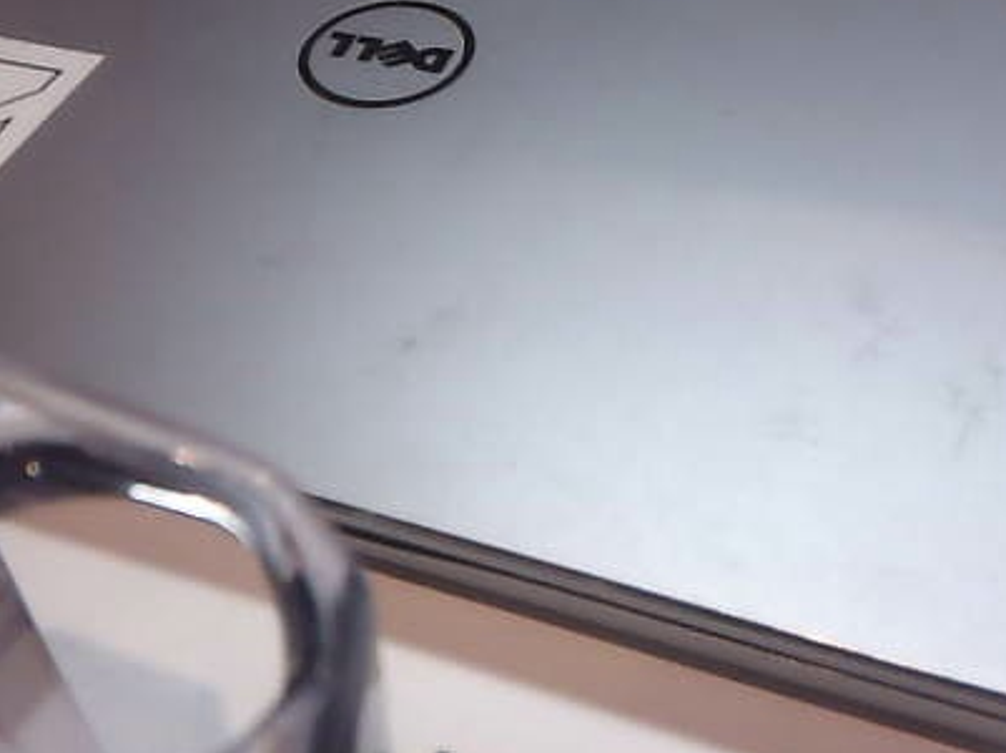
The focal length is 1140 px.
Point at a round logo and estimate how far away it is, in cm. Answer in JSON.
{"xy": [385, 53], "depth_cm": 25.7}
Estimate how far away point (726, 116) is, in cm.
23.2
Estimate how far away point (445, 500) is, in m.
0.179
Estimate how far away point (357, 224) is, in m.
0.222
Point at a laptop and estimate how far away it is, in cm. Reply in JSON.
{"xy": [658, 212], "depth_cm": 21.7}
